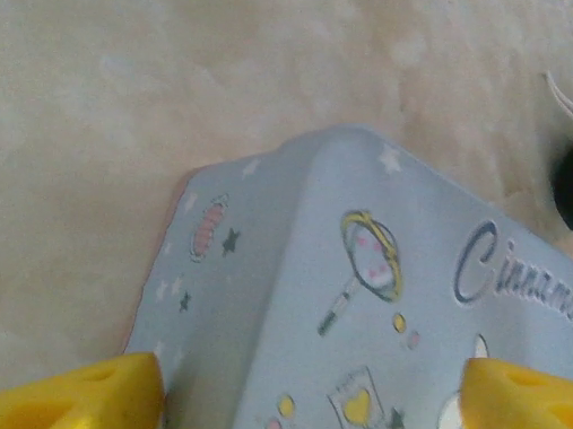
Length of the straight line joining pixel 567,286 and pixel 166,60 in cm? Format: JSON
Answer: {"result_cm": 14.7}
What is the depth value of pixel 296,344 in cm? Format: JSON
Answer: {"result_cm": 7.8}
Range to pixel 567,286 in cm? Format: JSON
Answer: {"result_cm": 13.6}
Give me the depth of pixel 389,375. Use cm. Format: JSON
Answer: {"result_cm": 9.1}
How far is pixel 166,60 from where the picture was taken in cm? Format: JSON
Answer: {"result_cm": 14.4}
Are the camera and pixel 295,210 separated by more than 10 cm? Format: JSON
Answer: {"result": false}
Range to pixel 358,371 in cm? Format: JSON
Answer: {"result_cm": 8.6}
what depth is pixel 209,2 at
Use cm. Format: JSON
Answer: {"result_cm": 15.2}
